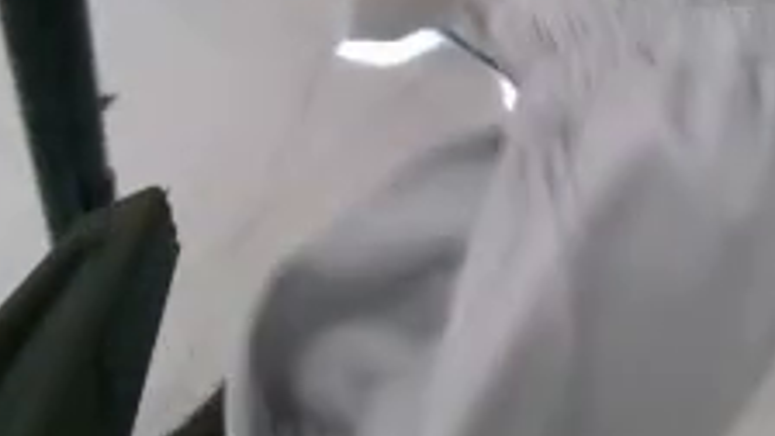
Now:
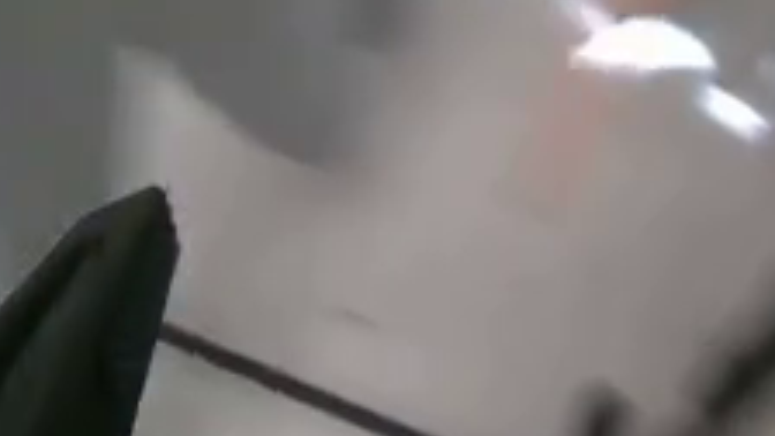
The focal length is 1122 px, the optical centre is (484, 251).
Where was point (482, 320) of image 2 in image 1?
out of view
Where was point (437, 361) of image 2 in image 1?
out of view
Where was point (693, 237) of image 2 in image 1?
out of view
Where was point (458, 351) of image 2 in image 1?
out of view
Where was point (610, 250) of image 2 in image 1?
out of view
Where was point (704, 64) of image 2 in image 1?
out of view
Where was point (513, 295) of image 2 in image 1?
out of view
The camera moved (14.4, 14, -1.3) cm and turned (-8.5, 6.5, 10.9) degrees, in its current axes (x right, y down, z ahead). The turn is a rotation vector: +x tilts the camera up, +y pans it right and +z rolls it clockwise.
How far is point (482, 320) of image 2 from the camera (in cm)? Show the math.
Same point in image 1: out of view, so can't triangulate
Depth by eye: about 121.8 cm
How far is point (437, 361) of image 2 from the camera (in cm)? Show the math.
Same point in image 1: out of view, so can't triangulate
Depth by eye: about 118.7 cm
